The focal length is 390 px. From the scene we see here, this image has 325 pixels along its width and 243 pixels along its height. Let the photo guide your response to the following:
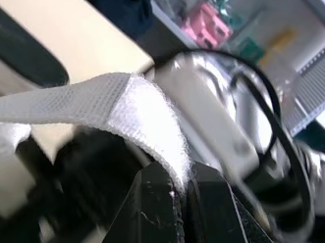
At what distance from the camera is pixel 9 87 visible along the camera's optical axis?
304 mm

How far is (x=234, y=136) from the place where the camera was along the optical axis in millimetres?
138

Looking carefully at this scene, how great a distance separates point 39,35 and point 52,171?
11.57 inches

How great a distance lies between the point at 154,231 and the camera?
0.208ft

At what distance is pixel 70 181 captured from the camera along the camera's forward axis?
0.168 metres

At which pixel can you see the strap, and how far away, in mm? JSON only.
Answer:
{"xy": [109, 108], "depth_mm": 85}

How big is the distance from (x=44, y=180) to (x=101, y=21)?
1.797ft

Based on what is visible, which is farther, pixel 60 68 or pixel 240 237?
pixel 60 68

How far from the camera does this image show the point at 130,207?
6.9 centimetres

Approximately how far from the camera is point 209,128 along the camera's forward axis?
0.137m

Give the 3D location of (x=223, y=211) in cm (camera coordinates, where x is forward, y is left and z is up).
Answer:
(6.9, -1.1, -1.6)

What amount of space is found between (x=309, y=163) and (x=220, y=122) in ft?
0.726

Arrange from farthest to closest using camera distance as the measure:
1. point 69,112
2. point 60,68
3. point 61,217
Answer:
point 60,68
point 61,217
point 69,112

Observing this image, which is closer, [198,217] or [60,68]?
[198,217]

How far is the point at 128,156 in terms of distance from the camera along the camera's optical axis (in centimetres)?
16.7

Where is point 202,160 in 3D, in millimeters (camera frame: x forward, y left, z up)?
(137, -14, -14)

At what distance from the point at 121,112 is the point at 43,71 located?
266mm

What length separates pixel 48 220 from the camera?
0.167m
